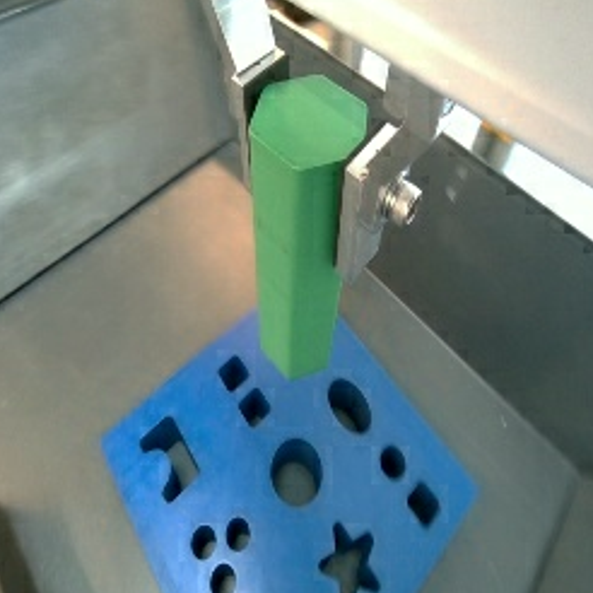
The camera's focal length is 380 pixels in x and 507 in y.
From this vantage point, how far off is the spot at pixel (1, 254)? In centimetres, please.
41.6 centimetres
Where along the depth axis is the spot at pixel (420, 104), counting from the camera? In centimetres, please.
9.9 centimetres
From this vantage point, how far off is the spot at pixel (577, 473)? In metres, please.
0.380 metres
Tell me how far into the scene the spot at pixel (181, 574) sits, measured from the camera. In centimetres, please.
27.8 centimetres
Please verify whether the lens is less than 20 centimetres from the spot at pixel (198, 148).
No
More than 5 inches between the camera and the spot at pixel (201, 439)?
Yes
